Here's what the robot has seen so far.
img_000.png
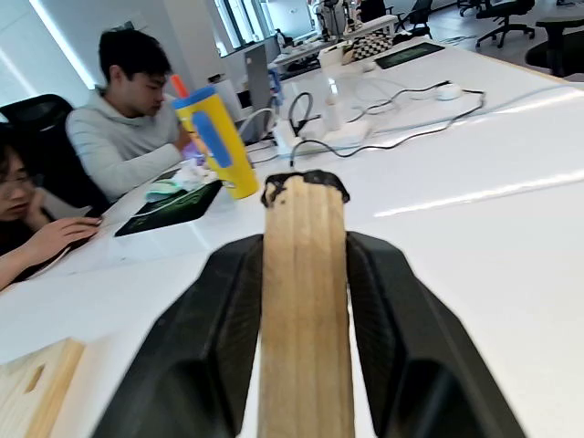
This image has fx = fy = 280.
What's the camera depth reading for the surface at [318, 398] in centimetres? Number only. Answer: 7.9
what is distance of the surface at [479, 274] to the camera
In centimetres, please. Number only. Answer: 26.7
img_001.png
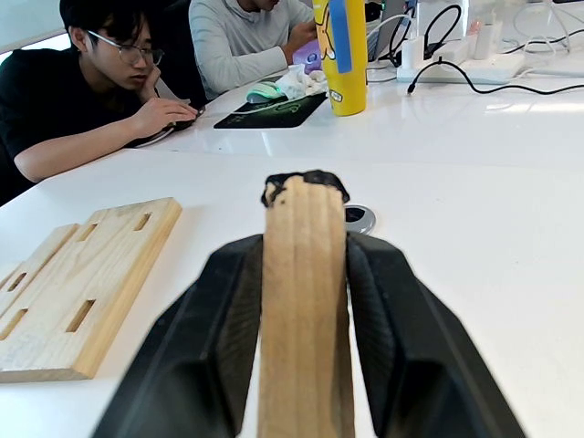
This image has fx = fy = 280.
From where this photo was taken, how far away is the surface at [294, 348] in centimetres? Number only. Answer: 7.8
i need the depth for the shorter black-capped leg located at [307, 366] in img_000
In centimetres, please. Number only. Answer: 8.2
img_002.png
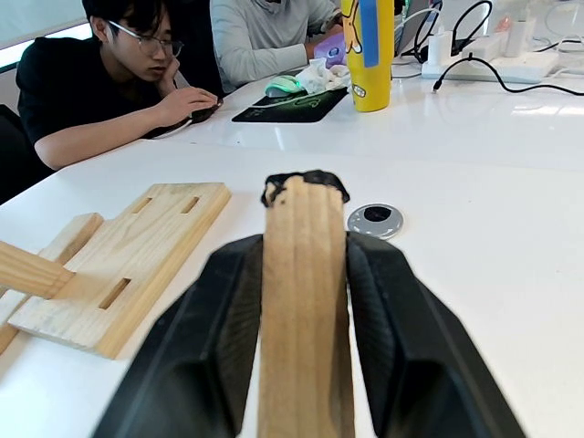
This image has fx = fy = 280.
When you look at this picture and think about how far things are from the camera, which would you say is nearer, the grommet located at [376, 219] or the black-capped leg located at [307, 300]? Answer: black-capped leg
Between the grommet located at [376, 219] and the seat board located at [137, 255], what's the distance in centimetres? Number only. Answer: 26.9
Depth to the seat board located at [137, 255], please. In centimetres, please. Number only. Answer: 31.2
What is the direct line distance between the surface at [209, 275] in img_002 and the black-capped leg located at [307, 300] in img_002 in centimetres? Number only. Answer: 3.0
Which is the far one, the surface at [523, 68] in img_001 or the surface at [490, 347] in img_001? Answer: surface at [523, 68] in img_001
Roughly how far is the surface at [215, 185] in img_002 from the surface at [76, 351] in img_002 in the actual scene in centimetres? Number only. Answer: 23.9
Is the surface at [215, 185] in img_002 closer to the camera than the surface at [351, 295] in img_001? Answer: no
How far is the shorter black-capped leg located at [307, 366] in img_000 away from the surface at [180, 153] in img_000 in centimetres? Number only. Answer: 106.2
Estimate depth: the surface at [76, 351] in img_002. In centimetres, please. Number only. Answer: 25.7
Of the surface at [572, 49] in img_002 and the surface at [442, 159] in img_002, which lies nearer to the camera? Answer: surface at [442, 159] in img_002
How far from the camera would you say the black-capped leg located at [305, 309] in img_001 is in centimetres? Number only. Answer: 8.0
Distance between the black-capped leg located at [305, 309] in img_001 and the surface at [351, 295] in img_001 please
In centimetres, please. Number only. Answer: 1.4
